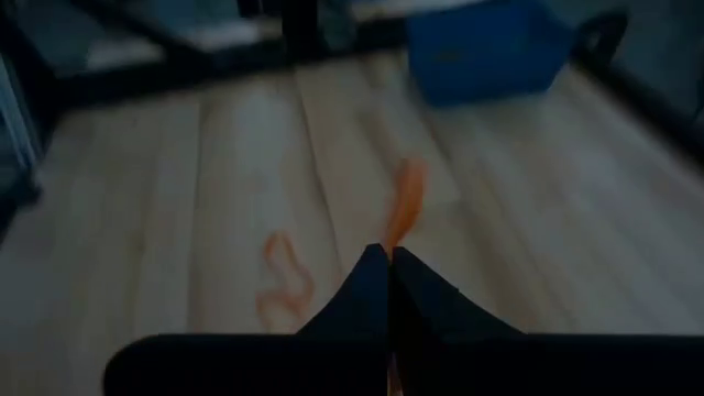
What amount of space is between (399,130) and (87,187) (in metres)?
0.37

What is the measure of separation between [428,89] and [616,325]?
0.31 meters

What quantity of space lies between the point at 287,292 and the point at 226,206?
12.4cm

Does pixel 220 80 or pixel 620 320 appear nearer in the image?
pixel 620 320

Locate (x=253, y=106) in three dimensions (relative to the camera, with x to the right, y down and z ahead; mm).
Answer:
(-136, -127, 482)

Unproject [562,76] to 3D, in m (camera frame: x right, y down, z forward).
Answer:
(0.282, -0.168, 0.482)

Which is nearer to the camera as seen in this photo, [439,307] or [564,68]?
[439,307]

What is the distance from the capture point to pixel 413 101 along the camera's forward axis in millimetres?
468

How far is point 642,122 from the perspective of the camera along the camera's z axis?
415 millimetres

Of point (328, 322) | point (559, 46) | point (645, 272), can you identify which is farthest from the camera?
point (559, 46)

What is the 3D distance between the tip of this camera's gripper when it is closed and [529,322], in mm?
227

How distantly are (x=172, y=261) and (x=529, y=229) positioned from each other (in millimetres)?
337

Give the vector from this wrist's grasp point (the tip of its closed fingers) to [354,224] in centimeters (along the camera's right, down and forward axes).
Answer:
(-1.0, 0.5, 24.0)

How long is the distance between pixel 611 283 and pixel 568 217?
69 millimetres

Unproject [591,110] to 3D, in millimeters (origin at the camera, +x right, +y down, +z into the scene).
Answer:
(289, -109, 434)

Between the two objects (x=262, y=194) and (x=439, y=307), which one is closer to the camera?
(x=439, y=307)

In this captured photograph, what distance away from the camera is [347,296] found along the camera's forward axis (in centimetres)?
7.2

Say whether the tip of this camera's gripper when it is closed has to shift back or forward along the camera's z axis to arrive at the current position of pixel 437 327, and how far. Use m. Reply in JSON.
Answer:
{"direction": "back", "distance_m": 0.048}

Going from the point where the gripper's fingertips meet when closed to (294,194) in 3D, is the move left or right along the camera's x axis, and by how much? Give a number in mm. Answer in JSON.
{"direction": "left", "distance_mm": 74}

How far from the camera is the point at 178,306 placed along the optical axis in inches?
12.09

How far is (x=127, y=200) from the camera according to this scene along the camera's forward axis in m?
0.39

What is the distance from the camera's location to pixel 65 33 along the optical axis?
52.3 cm

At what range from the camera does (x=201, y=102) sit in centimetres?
49.6

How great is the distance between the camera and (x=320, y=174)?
39.5 centimetres

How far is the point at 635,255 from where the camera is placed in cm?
31.0

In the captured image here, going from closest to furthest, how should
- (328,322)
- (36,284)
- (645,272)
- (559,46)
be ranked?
(328,322), (645,272), (36,284), (559,46)

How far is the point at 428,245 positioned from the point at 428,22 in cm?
32.6
